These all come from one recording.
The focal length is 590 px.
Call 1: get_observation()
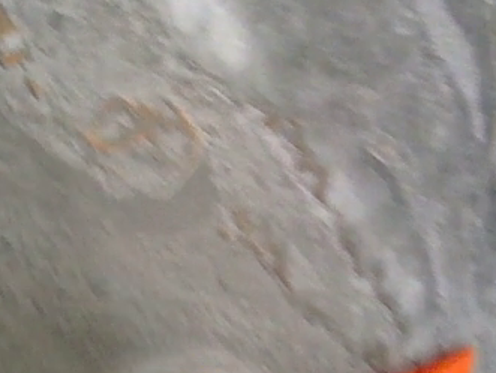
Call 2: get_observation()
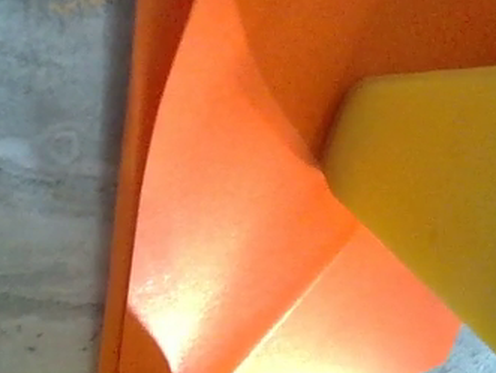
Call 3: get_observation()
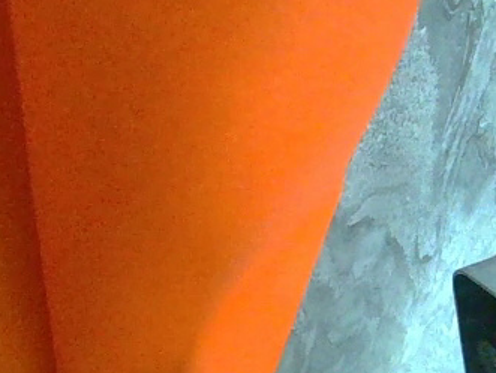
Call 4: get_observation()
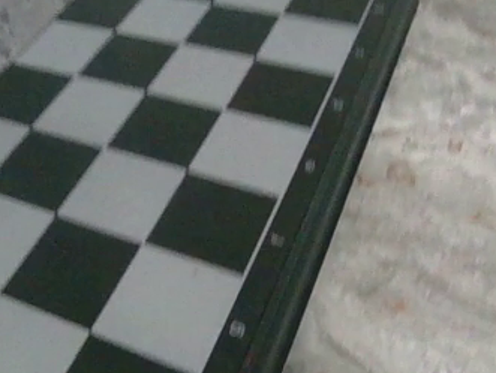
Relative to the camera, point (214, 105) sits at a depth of 10.7 inches.
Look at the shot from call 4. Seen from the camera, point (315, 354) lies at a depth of 9.3 inches.
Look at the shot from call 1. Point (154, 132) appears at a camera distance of 3.8 inches.
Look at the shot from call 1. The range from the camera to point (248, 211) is 4.4 inches.
